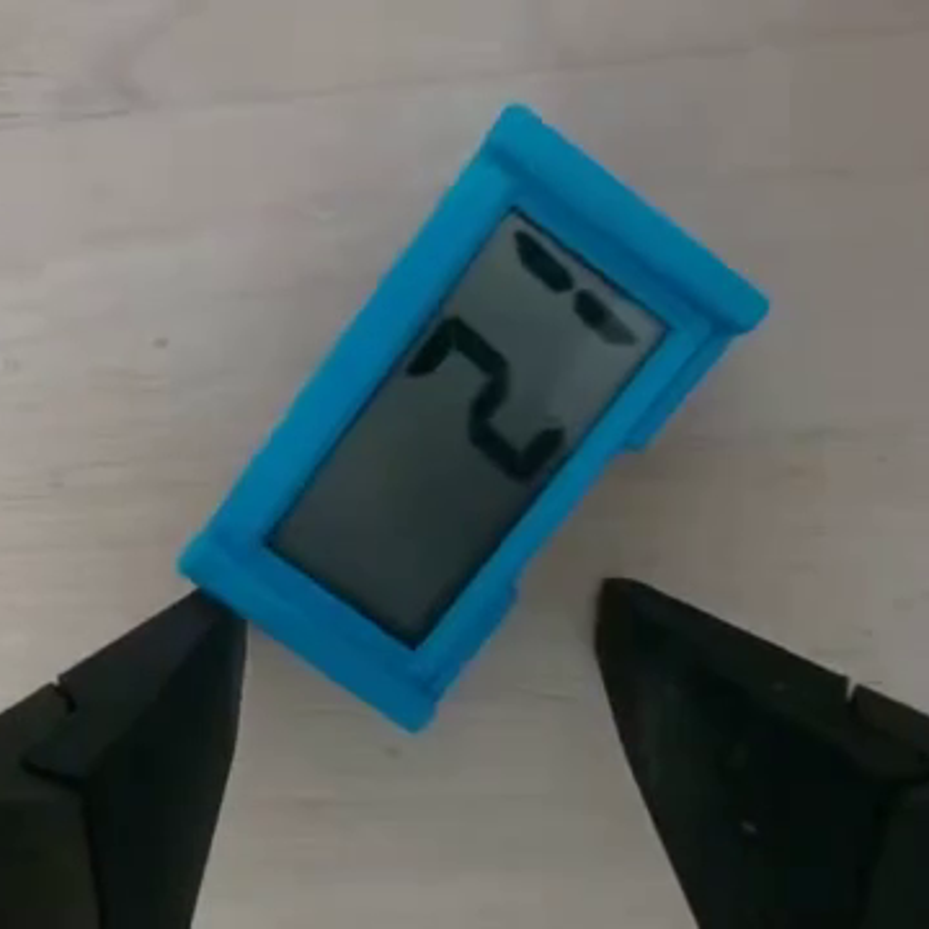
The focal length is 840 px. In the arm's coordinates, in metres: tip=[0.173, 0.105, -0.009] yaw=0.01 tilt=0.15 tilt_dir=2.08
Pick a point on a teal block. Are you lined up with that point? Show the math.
Teal block: at (470, 409)
Spot straight below the gripper: (423, 611)
Offset right in the picture ~ 0.003 m
Offset up in the picture ~ 0.029 m
Picture right, in the arm's axes = (cos(yaw), sin(yaw)) = (cos(0.01), sin(0.01)) = (1.000, 0.010)
Picture up, in the arm's axes = (-sin(yaw), cos(yaw)) = (-0.010, 1.000)
Move = offset right * picture right + offset up * picture up = 0.003 * (1.000, 0.010) + 0.029 * (-0.010, 1.000) = (0.003, 0.029) m
Target = tip + move = (0.173, 0.105) + (0.003, 0.029) = (0.176, 0.134) m
Distance to move = sqrt(0.003**2 + 0.029**2) = 0.029 m
Lined up (within 0.02 m)? 0.029 >= 0.02, so no
